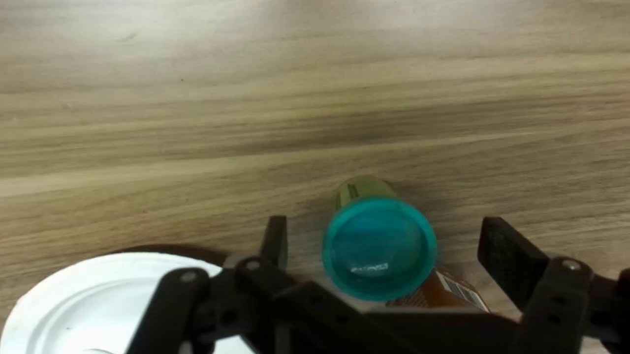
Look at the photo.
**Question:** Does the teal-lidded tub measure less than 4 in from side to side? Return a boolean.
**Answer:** true

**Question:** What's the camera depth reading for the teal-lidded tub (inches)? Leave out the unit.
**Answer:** 6.5

